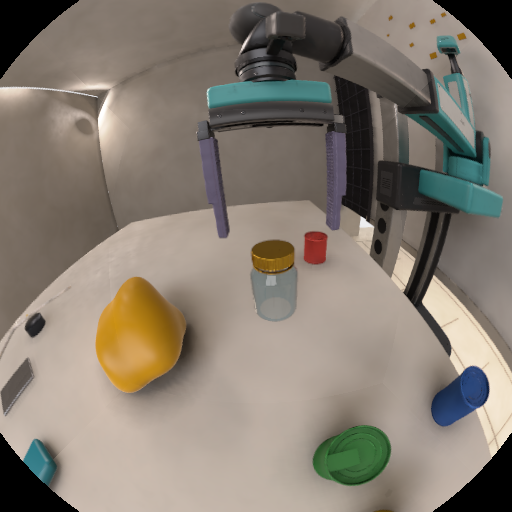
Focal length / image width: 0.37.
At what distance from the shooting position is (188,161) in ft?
6.179

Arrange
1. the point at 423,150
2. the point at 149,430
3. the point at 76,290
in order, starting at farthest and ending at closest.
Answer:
the point at 423,150 → the point at 76,290 → the point at 149,430

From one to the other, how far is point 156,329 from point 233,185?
2.076 metres

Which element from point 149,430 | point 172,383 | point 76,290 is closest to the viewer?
point 149,430

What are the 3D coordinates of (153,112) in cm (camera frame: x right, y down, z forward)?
(-123.3, -172.6, 154.5)

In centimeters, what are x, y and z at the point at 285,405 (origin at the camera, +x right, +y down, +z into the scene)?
(3.0, 15.2, 14.6)

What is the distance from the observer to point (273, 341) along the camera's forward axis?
22.4cm

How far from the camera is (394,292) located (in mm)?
264

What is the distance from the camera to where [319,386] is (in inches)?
6.28

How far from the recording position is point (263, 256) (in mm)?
215

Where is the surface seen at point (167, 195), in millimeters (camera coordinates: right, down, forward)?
(-1102, -753, 2073)

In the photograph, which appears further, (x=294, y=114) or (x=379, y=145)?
(x=379, y=145)

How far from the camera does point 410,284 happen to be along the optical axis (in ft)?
2.683

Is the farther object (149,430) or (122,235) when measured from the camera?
(122,235)

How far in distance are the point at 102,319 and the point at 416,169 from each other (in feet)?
2.864

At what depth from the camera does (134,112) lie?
150.6 centimetres

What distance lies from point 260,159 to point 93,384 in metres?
2.160

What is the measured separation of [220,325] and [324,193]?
2.168 meters

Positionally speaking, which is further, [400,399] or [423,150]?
[423,150]

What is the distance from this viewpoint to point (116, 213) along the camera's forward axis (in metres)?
2.157

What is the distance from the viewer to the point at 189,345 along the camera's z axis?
225 mm

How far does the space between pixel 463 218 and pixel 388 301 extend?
0.872m

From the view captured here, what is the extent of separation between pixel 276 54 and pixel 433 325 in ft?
3.971
